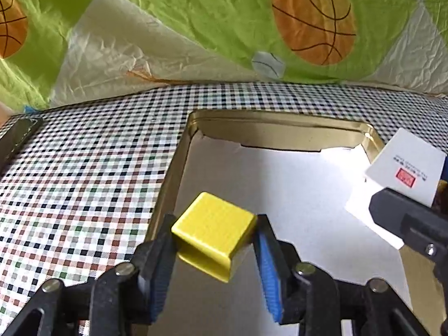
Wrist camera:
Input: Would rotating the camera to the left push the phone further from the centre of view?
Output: No.
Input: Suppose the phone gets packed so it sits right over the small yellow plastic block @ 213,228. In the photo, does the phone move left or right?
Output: Right.
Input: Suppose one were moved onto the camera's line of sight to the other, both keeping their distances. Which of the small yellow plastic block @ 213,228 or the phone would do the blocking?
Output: The small yellow plastic block.
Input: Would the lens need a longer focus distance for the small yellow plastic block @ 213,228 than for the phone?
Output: No.
